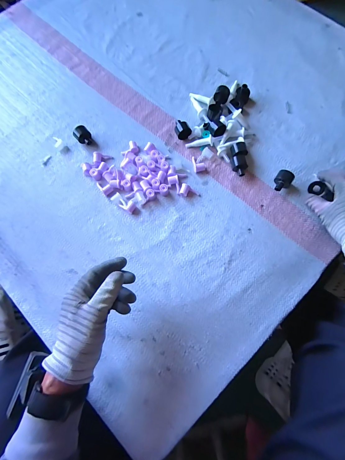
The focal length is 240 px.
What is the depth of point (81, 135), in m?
0.47
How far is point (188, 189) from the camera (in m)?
0.45
